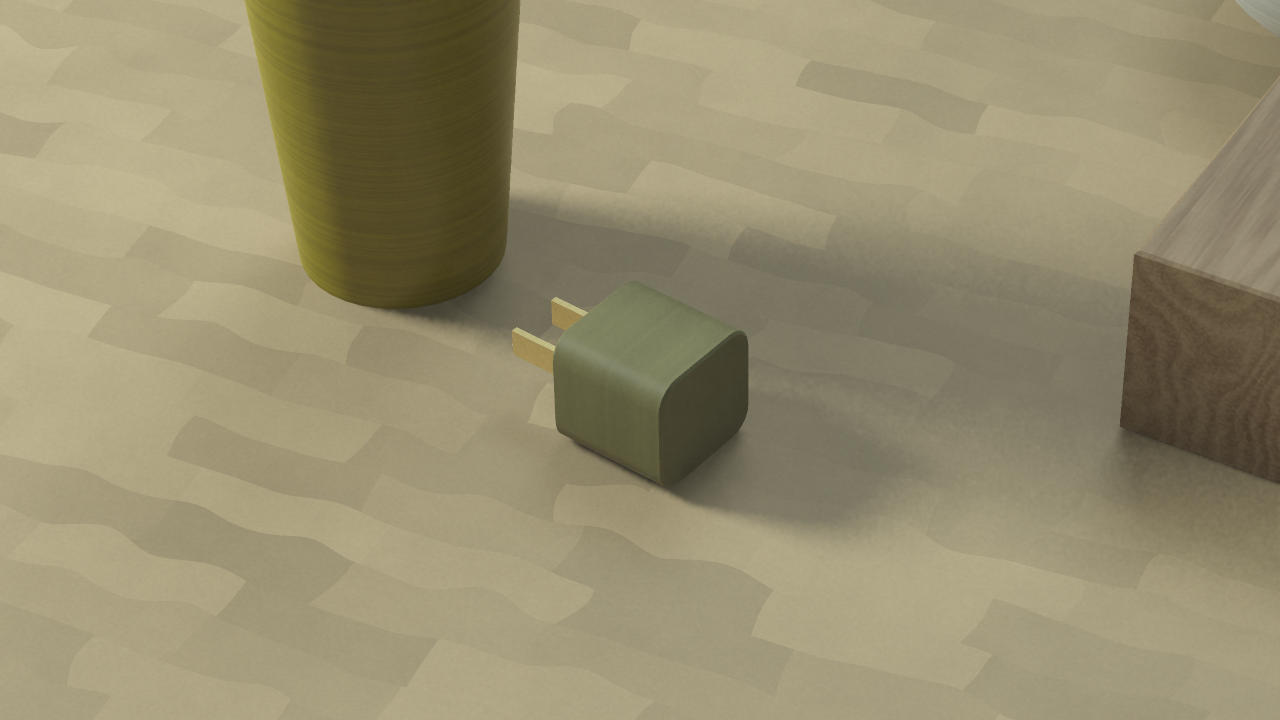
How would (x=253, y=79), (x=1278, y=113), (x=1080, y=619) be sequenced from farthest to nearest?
1. (x=253, y=79)
2. (x=1278, y=113)
3. (x=1080, y=619)

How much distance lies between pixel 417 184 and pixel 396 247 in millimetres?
18

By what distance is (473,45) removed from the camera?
0.73 m

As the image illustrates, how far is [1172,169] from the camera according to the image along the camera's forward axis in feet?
2.65

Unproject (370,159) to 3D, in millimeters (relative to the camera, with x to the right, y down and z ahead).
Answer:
(-56, -42, 745)

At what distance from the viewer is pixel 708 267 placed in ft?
2.57

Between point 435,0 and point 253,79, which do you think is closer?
point 435,0

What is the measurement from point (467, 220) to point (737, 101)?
0.10 metres

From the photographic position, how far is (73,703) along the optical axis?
0.68 m

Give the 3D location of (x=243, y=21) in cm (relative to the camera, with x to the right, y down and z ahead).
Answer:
(-9.5, -8.1, 86.3)

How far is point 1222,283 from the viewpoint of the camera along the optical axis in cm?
70.2

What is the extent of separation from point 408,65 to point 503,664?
0.13 m

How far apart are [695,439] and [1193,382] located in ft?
0.33

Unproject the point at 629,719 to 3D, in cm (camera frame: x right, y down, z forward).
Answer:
(-0.2, 6.8, 67.7)

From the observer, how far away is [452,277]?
773 millimetres

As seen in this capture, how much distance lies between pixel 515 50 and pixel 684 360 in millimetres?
83

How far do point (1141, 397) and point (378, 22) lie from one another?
6.79 inches

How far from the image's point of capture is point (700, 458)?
0.73 m

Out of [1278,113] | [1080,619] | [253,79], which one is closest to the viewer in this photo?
[1080,619]

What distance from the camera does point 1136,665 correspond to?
68.5 cm

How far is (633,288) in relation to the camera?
2.410 ft
